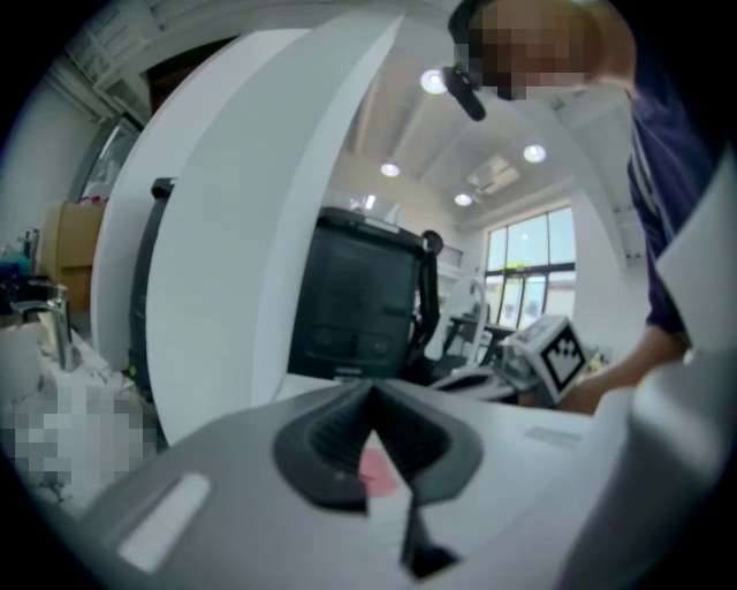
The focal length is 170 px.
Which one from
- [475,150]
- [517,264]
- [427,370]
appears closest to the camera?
[427,370]

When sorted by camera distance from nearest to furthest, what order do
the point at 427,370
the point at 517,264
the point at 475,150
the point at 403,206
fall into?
the point at 427,370 < the point at 475,150 < the point at 517,264 < the point at 403,206

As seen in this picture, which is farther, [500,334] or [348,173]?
[348,173]

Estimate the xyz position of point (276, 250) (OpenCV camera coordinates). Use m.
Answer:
(-0.125, -0.062, 0.213)

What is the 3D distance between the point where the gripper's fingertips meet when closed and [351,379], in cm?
59.4

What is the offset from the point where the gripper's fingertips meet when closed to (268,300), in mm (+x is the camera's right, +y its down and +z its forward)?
(-150, -48, 114)

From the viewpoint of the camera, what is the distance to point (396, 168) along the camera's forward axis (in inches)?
172.12

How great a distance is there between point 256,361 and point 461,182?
6.619 meters

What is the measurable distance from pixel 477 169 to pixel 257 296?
5.956 m

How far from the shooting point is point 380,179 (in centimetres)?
504.2

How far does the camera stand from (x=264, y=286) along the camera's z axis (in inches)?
7.89

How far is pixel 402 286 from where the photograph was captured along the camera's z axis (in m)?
0.689

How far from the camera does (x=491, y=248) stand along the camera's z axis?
522.1 cm

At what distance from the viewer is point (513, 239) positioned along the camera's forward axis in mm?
4402

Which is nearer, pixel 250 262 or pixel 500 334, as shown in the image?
pixel 250 262

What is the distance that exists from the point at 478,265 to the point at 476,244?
84.9 centimetres

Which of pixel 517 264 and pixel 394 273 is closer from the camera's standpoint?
pixel 394 273

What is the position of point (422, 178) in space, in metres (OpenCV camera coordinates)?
(1.733, -3.958, 4.998)

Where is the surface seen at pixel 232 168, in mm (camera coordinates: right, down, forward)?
(-199, -184, 175)

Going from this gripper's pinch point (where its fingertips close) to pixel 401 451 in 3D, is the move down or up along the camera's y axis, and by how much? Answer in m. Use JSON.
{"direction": "down", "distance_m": 0.030}

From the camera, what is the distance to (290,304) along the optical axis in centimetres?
35.5

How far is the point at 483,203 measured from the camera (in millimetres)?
4885

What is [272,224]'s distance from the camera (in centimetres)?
19.5

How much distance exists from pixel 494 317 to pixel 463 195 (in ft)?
12.987

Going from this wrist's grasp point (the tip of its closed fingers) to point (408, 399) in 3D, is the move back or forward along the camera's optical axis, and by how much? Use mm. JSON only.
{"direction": "back", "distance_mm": 29}

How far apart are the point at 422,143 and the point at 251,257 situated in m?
5.770

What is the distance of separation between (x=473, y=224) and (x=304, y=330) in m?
6.931
